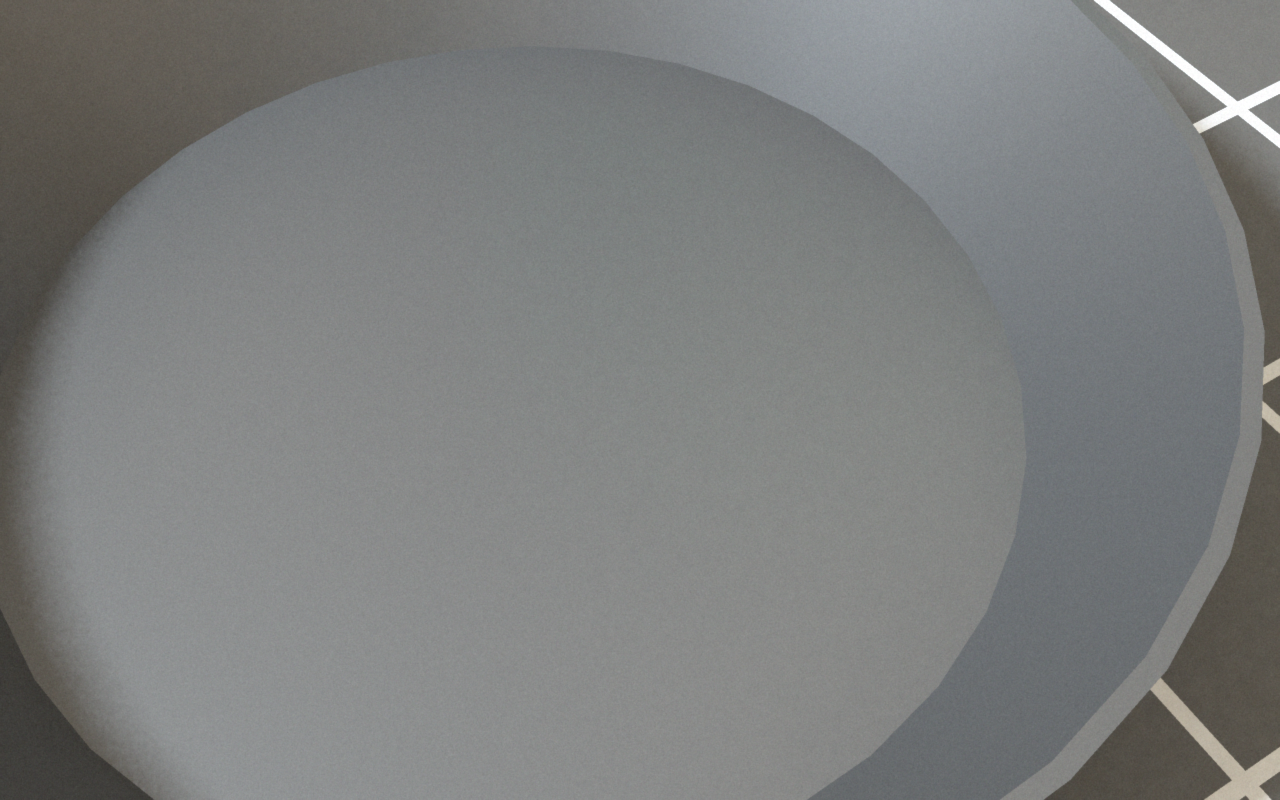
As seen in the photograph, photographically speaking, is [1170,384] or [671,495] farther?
[671,495]

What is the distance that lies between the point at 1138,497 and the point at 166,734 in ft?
0.50

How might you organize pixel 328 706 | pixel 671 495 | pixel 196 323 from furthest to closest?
pixel 196 323 → pixel 671 495 → pixel 328 706

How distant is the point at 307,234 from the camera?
290 mm

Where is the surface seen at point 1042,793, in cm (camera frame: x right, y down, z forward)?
(4.9, 4.8, 17.9)

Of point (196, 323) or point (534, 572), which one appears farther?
point (196, 323)

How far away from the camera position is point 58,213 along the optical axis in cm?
28.6

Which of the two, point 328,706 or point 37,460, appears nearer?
point 328,706

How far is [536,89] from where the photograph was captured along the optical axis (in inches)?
12.43

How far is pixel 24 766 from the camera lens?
20.8 centimetres

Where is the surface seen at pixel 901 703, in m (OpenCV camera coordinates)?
(0.041, 0.047, 0.231)

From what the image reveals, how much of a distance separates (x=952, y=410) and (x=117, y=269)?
0.16m

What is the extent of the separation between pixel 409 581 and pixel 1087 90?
5.84 inches

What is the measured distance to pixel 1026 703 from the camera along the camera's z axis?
0.666 ft

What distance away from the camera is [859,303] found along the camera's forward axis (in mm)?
280

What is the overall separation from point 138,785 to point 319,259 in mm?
107

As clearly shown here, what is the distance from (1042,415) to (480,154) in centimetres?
12.5

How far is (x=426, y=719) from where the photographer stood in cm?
22.9

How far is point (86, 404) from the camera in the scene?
10.45 inches

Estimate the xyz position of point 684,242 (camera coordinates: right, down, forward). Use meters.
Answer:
(0.009, -0.031, 0.289)

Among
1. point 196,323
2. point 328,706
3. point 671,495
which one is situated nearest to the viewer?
point 328,706

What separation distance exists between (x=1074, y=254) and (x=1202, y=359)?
0.139ft

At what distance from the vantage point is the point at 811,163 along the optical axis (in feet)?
0.99
